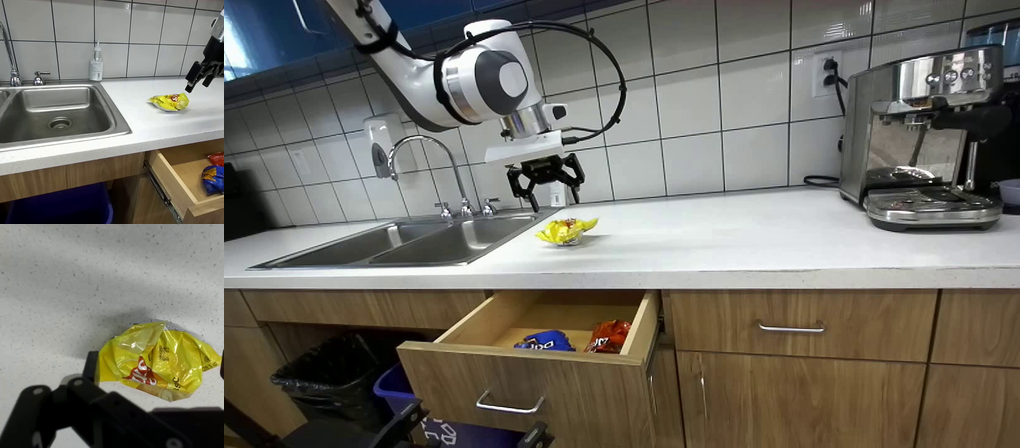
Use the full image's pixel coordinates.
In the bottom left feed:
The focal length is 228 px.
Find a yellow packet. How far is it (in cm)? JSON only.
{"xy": [162, 364], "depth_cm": 26.9}
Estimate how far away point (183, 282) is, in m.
0.240
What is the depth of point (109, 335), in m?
0.288
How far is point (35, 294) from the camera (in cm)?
26.2
